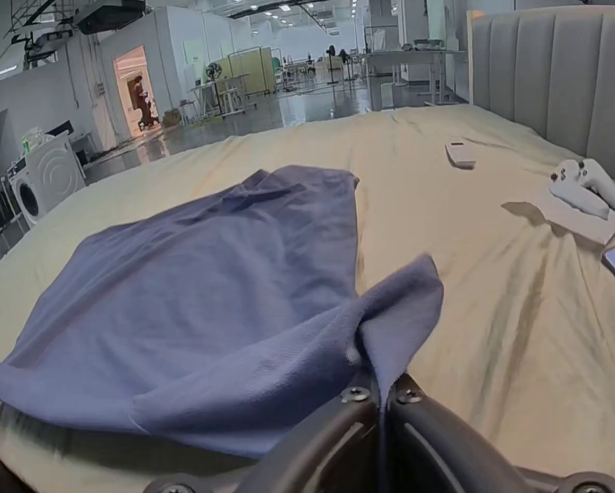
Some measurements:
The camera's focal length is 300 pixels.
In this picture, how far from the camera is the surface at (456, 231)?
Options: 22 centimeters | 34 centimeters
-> 34 centimeters
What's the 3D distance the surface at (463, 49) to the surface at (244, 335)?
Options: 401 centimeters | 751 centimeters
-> 401 centimeters
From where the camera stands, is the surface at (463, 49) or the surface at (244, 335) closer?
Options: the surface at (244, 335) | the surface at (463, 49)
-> the surface at (244, 335)
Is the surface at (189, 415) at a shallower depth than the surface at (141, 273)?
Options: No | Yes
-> Yes
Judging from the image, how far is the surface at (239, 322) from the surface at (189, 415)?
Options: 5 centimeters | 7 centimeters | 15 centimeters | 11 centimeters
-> 15 centimeters
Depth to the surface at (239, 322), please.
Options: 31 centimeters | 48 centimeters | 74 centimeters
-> 31 centimeters
